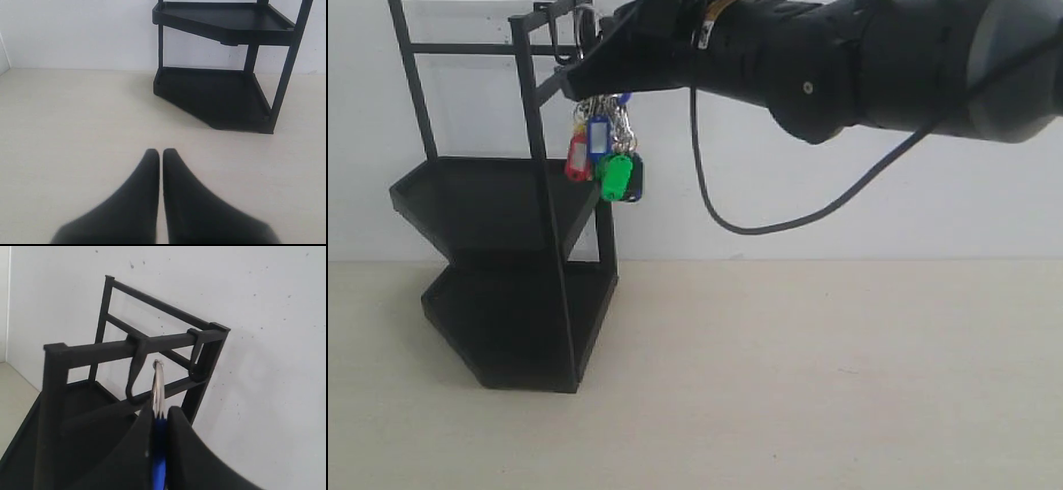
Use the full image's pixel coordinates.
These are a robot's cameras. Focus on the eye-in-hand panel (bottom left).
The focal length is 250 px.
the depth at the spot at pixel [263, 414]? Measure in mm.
343 mm.

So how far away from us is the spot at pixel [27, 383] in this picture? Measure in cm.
73.3 cm.

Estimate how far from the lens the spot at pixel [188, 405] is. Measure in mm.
336 mm.

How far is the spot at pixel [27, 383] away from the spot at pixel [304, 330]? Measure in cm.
71.6 cm.

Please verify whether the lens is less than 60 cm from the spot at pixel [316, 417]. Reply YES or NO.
YES.

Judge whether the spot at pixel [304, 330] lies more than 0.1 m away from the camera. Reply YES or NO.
YES.

